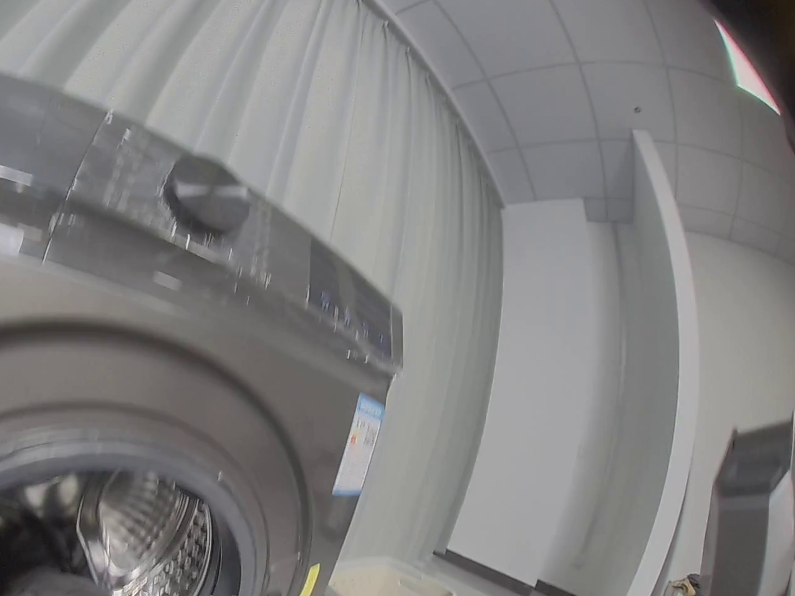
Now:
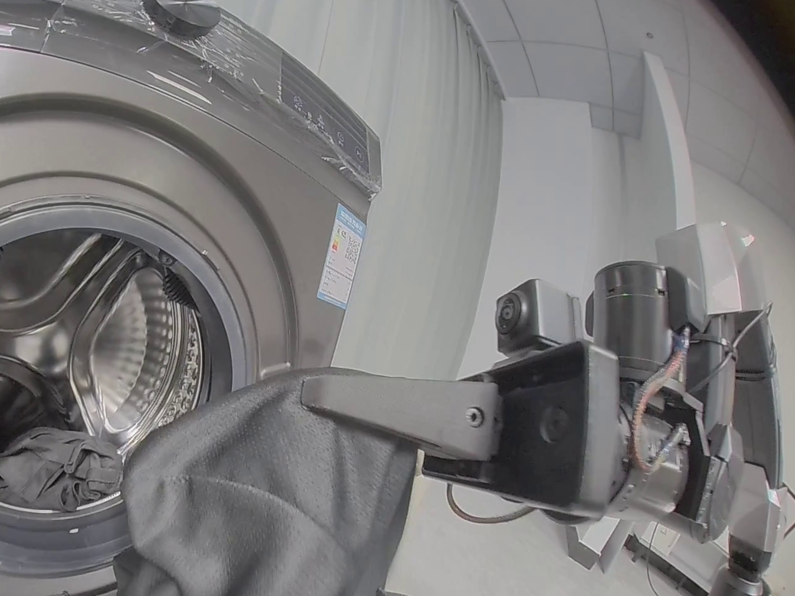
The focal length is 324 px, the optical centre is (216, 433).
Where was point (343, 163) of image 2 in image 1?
[367, 355]
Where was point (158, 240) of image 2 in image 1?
[173, 471]
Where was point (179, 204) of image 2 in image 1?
[197, 427]
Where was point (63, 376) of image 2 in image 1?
[70, 522]
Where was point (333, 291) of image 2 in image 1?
[348, 483]
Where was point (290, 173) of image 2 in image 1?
[313, 378]
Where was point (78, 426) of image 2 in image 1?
[81, 569]
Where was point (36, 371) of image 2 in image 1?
[42, 518]
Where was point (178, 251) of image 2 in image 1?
[193, 479]
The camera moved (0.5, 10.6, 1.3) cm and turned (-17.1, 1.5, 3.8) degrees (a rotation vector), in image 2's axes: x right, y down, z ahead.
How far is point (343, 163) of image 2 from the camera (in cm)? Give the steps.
Same point in image 1: (367, 355)
Lens distortion: too large to triangulate
Depth by eye ≈ 26.7 cm
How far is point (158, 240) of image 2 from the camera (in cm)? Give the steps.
Same point in image 1: (173, 471)
Lens distortion: too large to triangulate
Depth by eye ≈ 22.1 cm
